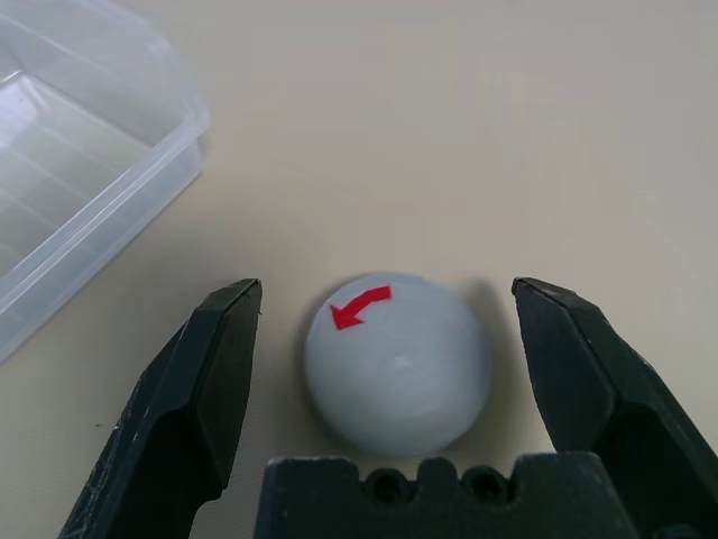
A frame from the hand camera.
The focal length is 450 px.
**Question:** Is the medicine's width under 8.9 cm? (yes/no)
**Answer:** yes

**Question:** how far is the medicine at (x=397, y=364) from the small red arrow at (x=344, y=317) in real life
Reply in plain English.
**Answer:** Straight-line distance, the small red arrow at (x=344, y=317) to the medicine at (x=397, y=364): 2.0 cm.

